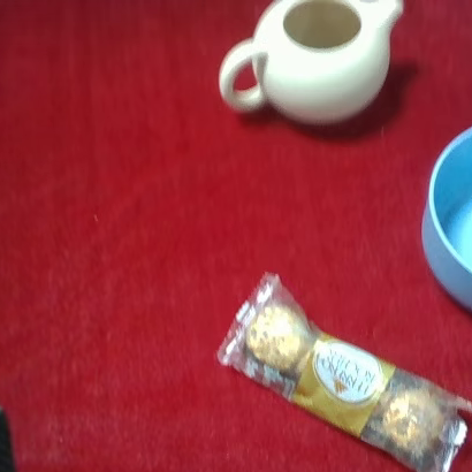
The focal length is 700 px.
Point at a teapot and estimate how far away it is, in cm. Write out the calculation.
Position in the image: (318, 54)
Endpoints: (222, 62), (389, 62)
Apparent size = 389 - 222 = 167 px
Real size ≈ 10.5 cm
Depth = focal length · real size / apparent size = 700 · 10.5 / 167 = 44.0 cm
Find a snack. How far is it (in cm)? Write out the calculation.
Position in the image: (381, 403)
Endpoints: (238, 313), (458, 448)
Apparent size = √((458 - 238)² + (448 - 313)²) = 258 px
Real size ≈ 13.4 cm
Depth = focal length · real size / apparent size = 700 · 13.4 / 258 = 36.4 cm
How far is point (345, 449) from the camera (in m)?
0.37
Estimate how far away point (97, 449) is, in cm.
37.7
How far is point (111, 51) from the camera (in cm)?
50.0
